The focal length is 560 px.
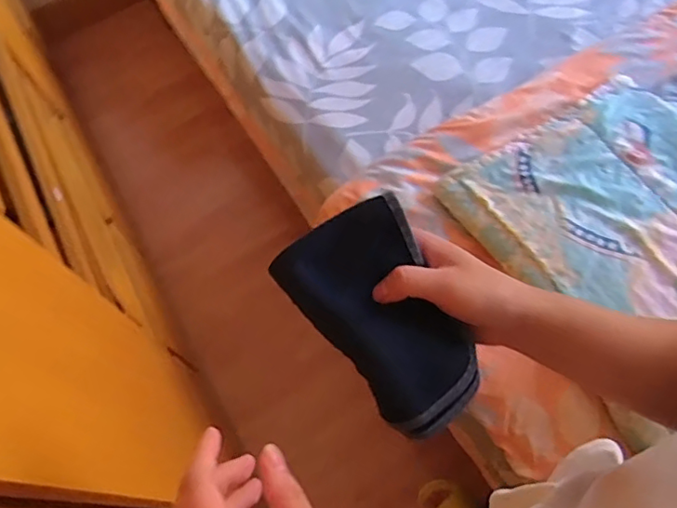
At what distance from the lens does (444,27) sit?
53.20 inches

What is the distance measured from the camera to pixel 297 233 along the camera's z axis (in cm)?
167.4

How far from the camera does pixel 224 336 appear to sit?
156.8 cm

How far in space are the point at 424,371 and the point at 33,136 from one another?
1114 millimetres

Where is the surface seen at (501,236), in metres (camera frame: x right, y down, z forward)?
(0.286, -0.030, 0.981)

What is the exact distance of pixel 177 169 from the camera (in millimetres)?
1985

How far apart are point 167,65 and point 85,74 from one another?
0.308 metres

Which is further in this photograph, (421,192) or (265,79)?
(265,79)

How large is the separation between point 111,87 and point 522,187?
179.0 centimetres

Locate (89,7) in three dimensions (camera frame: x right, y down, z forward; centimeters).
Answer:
(-87.1, -86.1, 195.9)

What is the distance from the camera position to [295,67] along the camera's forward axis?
1.338 metres

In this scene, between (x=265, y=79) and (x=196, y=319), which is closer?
(x=265, y=79)

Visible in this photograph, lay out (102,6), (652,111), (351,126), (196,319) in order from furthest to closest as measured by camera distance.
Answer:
(102,6), (196,319), (351,126), (652,111)

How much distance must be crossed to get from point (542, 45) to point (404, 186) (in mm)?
554

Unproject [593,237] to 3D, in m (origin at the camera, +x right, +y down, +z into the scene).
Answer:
(0.428, -0.027, 0.938)

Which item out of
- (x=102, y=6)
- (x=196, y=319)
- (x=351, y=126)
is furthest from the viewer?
(x=102, y=6)

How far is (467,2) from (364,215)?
1.215 meters

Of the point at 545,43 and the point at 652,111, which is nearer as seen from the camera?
the point at 652,111

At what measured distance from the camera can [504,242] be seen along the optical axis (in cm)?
97.6

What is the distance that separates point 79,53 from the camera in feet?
6.808

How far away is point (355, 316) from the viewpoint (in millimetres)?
363

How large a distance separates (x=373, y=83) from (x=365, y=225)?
0.984 meters

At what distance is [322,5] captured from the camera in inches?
55.79
